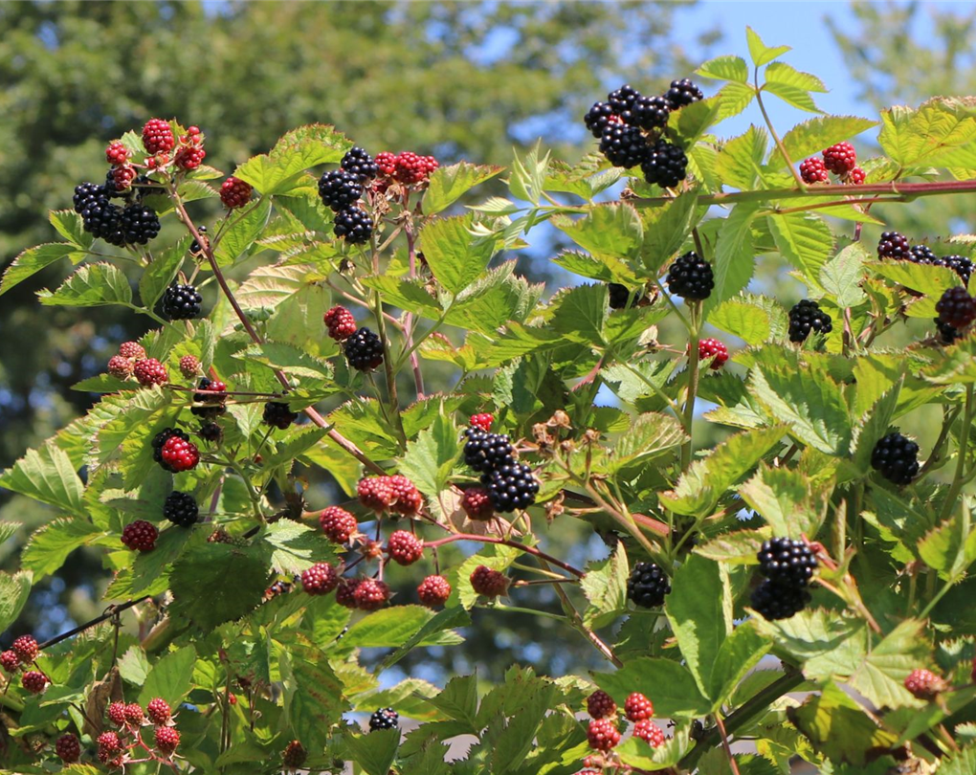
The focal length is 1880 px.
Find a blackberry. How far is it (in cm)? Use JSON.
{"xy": [787, 562], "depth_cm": 69.9}
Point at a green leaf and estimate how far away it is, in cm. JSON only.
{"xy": [698, 618], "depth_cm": 75.6}
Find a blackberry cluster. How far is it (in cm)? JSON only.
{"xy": [642, 131], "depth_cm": 80.6}
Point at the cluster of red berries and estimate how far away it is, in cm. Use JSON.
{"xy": [833, 164], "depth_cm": 92.3}
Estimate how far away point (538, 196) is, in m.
0.811
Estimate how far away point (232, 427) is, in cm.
91.6
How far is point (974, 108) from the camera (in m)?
0.770
